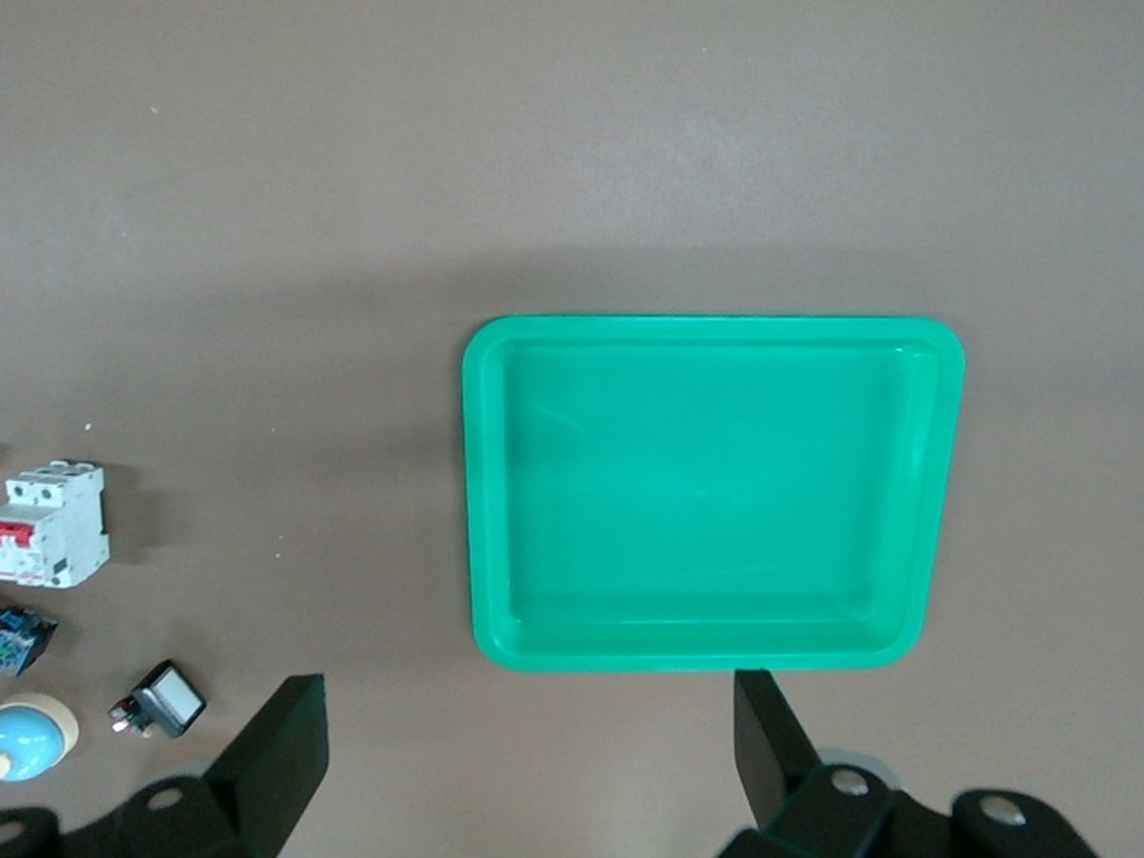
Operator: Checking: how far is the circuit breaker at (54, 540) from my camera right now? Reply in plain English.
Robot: Roughly 45.5 cm from the viewpoint.
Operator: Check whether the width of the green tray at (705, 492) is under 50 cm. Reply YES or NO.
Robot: YES
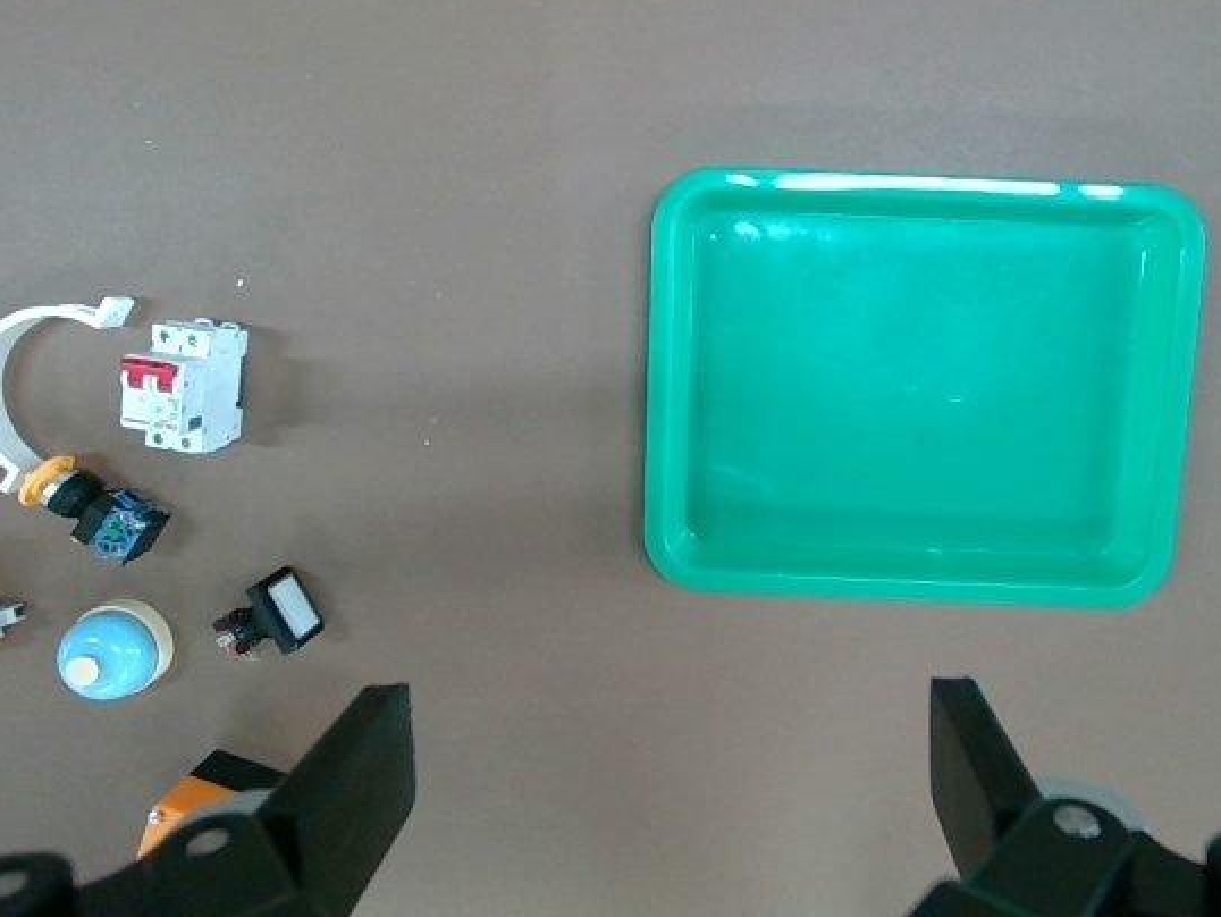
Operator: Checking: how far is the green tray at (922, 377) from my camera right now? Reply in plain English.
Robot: Roughly 56.1 cm from the viewpoint.
